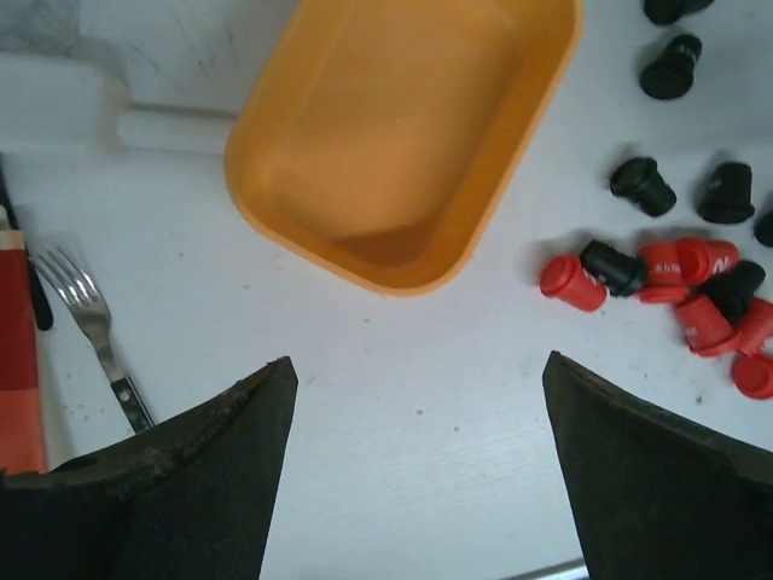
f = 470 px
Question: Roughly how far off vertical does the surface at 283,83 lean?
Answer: 5°.

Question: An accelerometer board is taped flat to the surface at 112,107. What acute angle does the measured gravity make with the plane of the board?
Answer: 6°.

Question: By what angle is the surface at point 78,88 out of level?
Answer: 5°.

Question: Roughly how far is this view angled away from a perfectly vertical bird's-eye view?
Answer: 7°.

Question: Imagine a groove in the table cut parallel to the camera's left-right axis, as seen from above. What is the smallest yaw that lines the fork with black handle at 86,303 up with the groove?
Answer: 60°.

